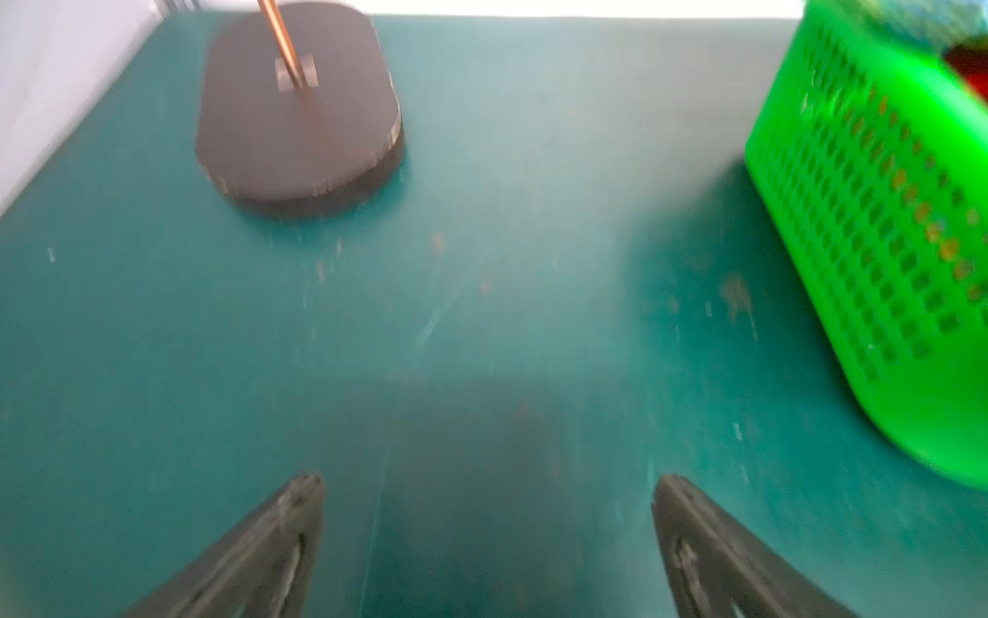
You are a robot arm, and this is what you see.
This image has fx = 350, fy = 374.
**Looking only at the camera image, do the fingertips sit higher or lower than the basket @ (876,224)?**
lower

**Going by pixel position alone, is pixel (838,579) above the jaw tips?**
no

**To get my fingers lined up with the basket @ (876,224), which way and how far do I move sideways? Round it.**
15 cm to the right

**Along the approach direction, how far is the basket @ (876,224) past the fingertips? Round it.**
roughly 7 cm

